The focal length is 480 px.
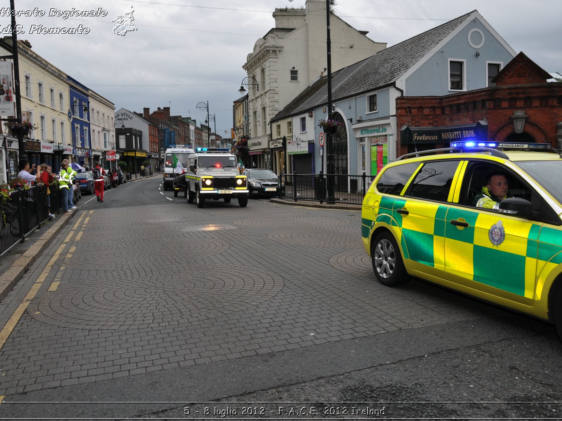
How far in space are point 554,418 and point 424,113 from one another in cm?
2062

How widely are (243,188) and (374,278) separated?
1276cm

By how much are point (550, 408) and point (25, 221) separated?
11.4 metres

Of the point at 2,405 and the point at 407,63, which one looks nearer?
the point at 2,405

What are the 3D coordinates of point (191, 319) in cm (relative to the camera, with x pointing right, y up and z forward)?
(-99, -120, 527)

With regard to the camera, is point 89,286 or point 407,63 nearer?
point 89,286

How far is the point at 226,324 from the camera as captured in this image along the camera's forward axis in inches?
199

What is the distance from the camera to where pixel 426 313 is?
5.33 meters

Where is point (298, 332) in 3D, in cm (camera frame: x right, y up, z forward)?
(18, -122, 477)

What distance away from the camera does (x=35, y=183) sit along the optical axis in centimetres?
1416

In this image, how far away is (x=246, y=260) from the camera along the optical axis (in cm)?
841

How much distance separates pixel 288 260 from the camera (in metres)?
8.44

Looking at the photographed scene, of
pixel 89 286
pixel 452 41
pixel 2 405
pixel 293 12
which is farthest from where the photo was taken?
pixel 293 12

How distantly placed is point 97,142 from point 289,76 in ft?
85.6

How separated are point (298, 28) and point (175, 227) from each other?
32017mm

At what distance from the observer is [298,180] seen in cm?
2168

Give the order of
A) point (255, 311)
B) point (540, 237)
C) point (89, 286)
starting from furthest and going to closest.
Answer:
point (89, 286) > point (255, 311) > point (540, 237)

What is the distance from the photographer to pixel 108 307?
19.0 ft

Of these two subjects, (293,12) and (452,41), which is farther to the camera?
(293,12)

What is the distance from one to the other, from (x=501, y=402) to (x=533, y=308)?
4.13 ft

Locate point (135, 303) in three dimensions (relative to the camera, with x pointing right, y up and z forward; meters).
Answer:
(-1.80, -1.15, 5.92)

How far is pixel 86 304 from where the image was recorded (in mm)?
5936

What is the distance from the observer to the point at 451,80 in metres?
23.7
